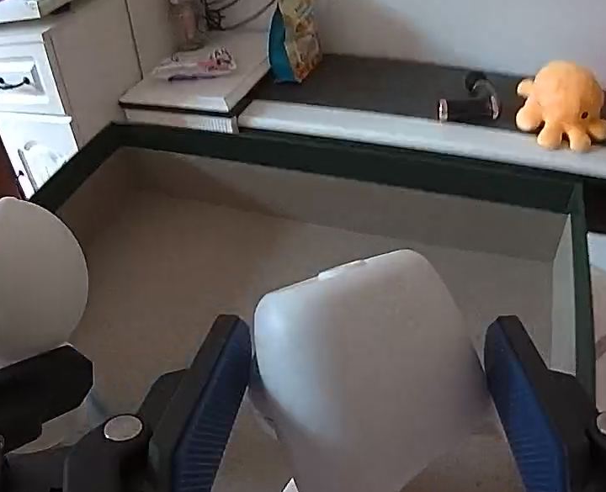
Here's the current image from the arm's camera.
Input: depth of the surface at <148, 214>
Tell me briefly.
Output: The camera is separated from the surface at <148, 214> by 31.7 cm.
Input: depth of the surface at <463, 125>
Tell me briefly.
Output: The camera is separated from the surface at <463, 125> by 94.1 cm.
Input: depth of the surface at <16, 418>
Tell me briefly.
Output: The camera is separated from the surface at <16, 418> by 10.4 cm.
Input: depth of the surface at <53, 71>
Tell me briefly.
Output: The camera is separated from the surface at <53, 71> by 89.3 cm.
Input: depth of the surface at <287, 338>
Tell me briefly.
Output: The camera is separated from the surface at <287, 338> by 9.8 cm.
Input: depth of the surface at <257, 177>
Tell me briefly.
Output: The camera is separated from the surface at <257, 177> by 29.2 cm.
